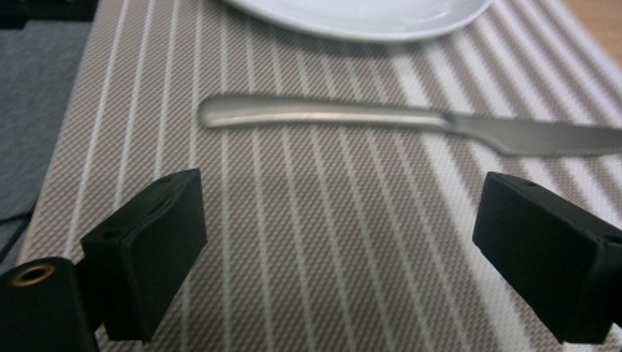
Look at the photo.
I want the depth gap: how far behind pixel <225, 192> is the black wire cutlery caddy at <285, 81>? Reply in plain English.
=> I'd need a view that shows the black wire cutlery caddy, and this one doesn't.
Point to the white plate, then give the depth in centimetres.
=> <360, 16>, 18.3 centimetres
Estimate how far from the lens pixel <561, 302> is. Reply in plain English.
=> The range from the camera to pixel <561, 302> is 6.9 centimetres.
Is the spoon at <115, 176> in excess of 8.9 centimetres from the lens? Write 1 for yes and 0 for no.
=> The camera can't see the spoon from here.
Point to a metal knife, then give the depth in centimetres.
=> <410, 118>, 15.4 centimetres
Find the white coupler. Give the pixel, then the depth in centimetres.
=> This photo doesn't show any white coupler.
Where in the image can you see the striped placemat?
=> <294, 220>
